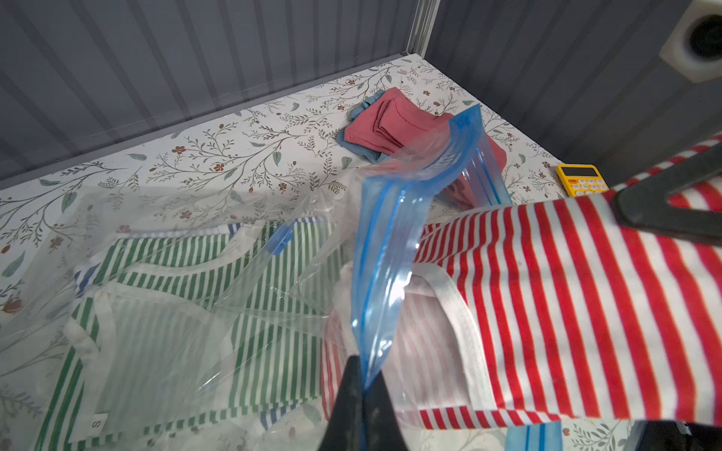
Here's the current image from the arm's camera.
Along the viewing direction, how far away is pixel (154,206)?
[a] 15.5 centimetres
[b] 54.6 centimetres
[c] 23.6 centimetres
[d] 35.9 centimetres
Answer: [d] 35.9 centimetres
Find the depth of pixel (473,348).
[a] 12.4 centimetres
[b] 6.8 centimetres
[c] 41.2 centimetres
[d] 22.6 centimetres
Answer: [a] 12.4 centimetres
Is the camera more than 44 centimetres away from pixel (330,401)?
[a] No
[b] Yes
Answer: [a] No
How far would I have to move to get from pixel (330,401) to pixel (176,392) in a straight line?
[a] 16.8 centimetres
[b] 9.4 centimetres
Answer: [a] 16.8 centimetres
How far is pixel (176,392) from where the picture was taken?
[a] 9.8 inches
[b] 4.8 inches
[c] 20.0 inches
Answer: [a] 9.8 inches
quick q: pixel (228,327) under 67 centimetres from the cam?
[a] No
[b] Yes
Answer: [b] Yes
